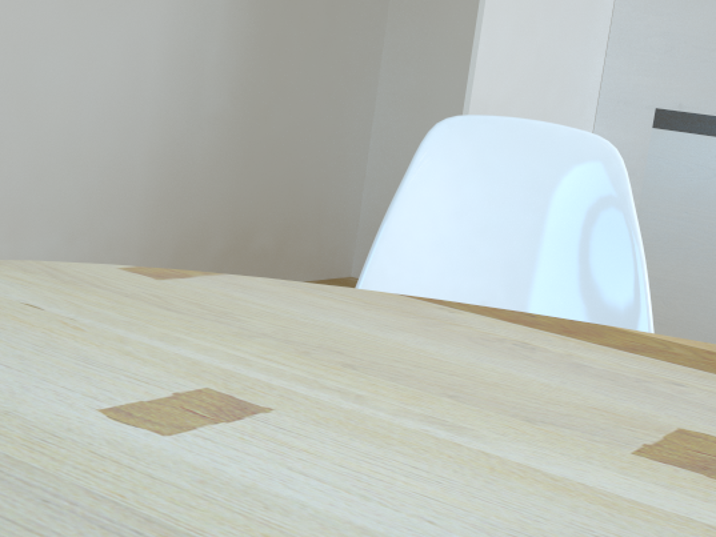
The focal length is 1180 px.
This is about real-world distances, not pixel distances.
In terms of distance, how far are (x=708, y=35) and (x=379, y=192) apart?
6.32ft

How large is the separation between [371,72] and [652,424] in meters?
4.83

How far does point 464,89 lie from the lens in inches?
208

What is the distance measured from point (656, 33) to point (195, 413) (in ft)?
12.5

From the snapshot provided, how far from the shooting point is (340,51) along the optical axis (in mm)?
5243

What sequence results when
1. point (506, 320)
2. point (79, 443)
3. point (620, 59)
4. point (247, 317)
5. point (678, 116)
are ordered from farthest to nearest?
1. point (620, 59)
2. point (678, 116)
3. point (506, 320)
4. point (247, 317)
5. point (79, 443)

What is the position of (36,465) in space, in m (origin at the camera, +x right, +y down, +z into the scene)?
(-0.14, 0.09, 0.53)

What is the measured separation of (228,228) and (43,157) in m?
1.05

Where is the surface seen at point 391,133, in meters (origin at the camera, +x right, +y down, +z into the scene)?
(0.16, -0.63, 5.52)

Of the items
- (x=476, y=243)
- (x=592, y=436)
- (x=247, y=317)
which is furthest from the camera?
(x=476, y=243)

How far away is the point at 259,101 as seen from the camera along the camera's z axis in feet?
15.9

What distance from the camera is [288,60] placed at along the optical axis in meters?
4.95

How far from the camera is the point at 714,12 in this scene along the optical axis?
405 cm

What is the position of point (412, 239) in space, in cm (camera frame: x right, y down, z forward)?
(7, -4, 154)

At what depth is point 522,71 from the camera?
12.3 feet

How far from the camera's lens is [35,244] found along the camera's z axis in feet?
13.2

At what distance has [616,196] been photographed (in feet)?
5.05

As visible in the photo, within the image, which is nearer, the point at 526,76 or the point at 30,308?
the point at 30,308

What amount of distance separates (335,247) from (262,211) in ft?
2.02

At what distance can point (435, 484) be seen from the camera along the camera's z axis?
583mm

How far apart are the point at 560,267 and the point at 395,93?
13.2 ft

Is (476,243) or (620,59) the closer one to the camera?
(476,243)

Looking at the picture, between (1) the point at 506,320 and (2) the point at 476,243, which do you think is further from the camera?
(2) the point at 476,243
